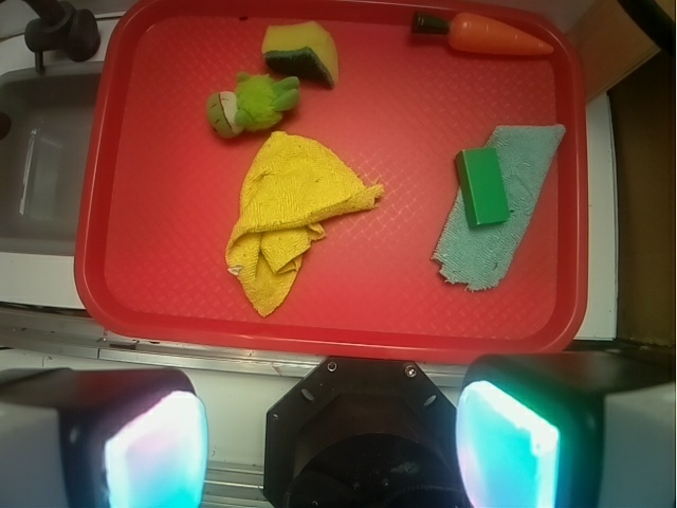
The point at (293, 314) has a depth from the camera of 27 cm.
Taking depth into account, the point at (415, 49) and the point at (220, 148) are 18 cm apart.
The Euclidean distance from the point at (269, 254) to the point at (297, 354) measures 8 cm.
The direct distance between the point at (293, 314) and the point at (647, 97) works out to 33 cm.
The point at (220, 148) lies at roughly 29 cm from the camera.
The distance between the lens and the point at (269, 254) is 25 cm.
